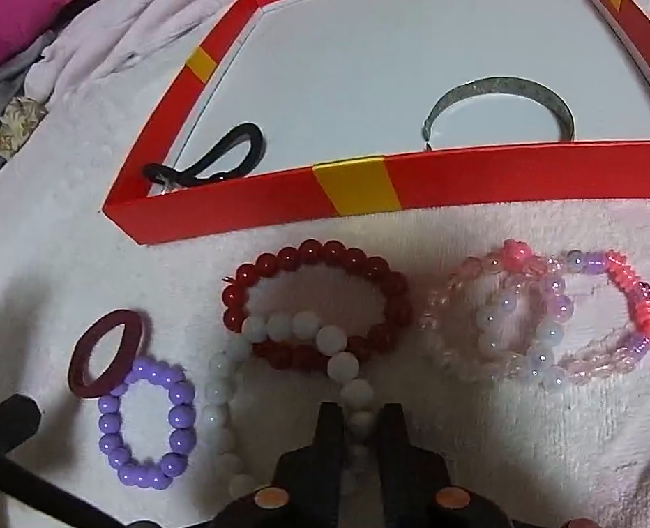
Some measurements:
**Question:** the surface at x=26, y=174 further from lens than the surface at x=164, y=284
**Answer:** yes

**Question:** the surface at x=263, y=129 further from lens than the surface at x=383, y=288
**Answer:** yes

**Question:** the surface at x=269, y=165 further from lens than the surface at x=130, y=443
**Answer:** yes

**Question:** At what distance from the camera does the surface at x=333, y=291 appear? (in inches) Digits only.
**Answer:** 6

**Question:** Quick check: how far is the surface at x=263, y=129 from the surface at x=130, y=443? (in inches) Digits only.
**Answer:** 6

